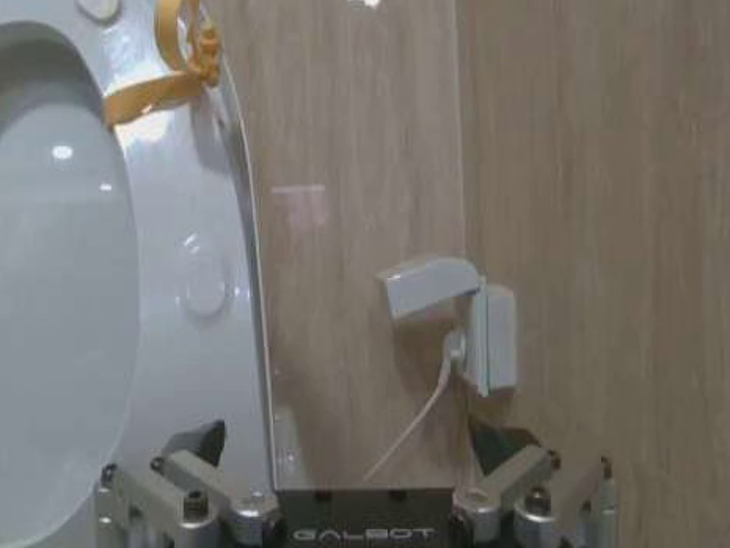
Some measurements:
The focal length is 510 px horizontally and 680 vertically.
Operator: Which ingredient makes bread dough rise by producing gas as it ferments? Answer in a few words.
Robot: Yeast
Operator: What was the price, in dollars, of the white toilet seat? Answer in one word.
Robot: Unknown
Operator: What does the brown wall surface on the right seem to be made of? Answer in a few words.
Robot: Wood or wood-look paneling
Operator: Of the point at (594, 101) and the point at (164, 335), which is a longer way from the camera?
Robot: The point at (594, 101).
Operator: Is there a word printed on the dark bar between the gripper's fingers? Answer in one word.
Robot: Yes
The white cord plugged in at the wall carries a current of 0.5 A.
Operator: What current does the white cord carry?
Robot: The white cord carries a current of 0.5 A.
Operator: Does the spot seen at (187, 350) lie beyond 0.2 m of the camera? Yes or no?
Robot: Yes.
